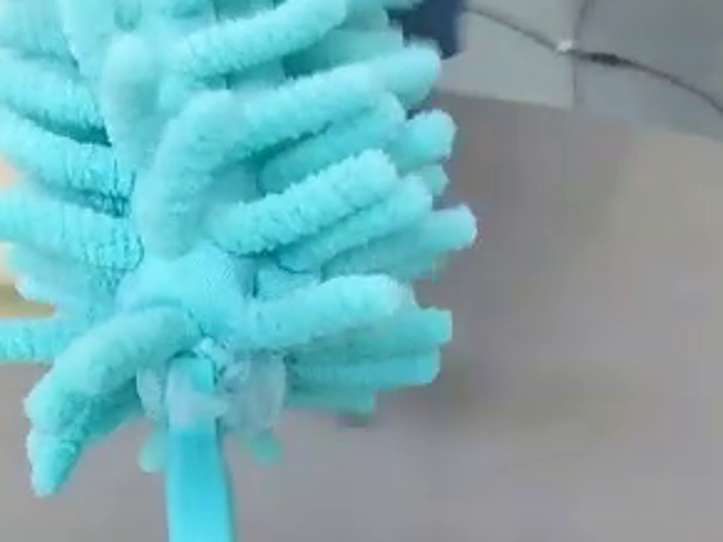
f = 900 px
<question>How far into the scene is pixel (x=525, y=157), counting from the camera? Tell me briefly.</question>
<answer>Pixel (x=525, y=157) sits about 559 millimeters away.</answer>
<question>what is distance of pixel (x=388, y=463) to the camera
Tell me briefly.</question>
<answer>517 millimeters or so.</answer>
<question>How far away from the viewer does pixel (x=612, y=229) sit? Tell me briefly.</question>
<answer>I'd estimate 550 millimeters.</answer>
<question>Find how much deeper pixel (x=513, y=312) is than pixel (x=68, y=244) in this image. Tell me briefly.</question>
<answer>I'd say 406 millimeters.</answer>
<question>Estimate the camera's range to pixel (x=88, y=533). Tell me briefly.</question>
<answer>It's about 504 millimeters away.</answer>
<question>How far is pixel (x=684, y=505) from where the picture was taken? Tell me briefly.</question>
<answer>About 513 millimeters.</answer>
